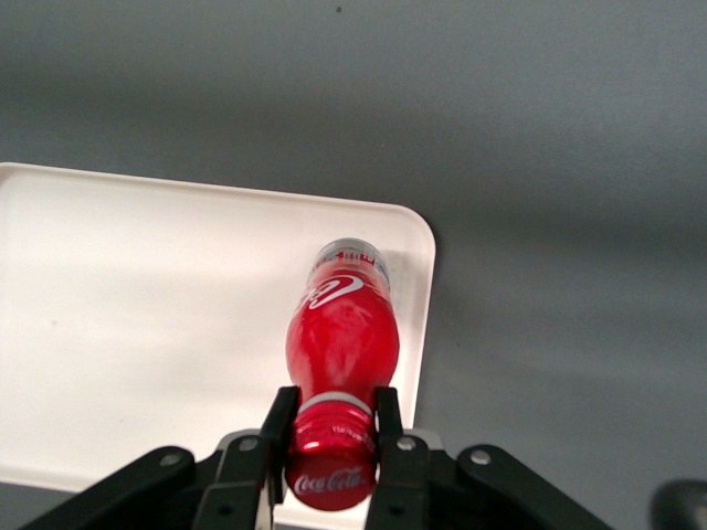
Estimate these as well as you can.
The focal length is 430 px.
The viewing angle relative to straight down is 4°.
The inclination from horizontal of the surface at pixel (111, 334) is 0°.
